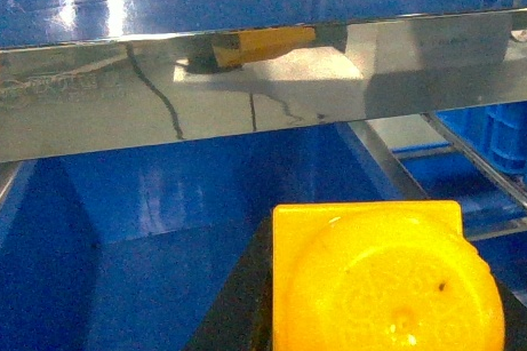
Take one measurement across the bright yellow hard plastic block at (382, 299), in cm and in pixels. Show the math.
Actual span ≈ 3.0 cm
Edge pixels: (285, 299), (500, 299)
Apparent span = 500 - 285 = 215 px
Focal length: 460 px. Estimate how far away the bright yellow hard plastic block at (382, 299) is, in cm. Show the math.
Distance from the camera = focal length * actual span / apparent span = 460 * 3.0 / 215 = 6.4 cm
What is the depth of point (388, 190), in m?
0.431
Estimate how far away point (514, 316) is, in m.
0.069
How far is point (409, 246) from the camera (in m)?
0.063
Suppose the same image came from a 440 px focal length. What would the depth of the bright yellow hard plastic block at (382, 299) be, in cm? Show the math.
Distance from the camera = focal length * actual span / apparent span = 440 * 3.0 / 215 = 6.1 cm
